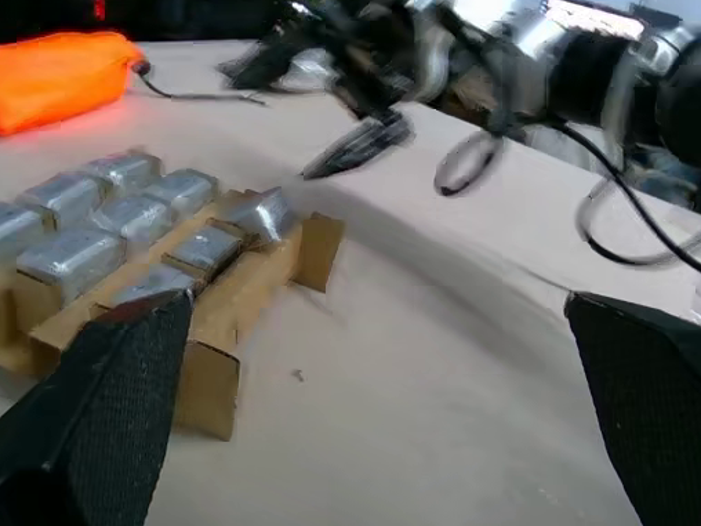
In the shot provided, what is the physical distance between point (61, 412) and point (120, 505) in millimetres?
17

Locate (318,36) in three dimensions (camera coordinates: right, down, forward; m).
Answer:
(-0.020, -0.137, 0.329)

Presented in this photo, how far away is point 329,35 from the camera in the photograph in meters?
0.328

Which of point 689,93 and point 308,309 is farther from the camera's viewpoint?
point 308,309

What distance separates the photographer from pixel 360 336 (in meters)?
0.322

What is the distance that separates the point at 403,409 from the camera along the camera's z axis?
27.9 centimetres

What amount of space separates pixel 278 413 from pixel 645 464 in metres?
0.199

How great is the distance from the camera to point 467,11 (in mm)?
314

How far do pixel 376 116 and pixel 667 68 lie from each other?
0.162 meters

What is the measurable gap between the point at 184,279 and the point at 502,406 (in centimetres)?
18.1

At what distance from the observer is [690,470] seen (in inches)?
2.75

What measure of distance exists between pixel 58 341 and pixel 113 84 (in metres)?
0.393

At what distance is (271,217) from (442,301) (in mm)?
136

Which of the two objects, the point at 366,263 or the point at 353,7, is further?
the point at 366,263

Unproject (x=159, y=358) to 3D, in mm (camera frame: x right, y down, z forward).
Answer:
(-30, 15, 84)

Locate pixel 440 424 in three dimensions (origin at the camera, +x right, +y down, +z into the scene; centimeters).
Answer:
(4.5, 8.2, 27.6)

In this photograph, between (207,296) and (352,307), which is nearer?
(207,296)

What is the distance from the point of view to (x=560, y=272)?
1.487ft

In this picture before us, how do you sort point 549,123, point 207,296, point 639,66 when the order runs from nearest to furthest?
point 207,296 < point 639,66 < point 549,123

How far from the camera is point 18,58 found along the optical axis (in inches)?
17.77

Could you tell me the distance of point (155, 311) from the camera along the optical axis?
0.275ft

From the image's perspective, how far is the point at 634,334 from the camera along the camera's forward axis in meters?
0.084

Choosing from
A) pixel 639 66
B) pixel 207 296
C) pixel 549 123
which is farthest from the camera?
pixel 549 123
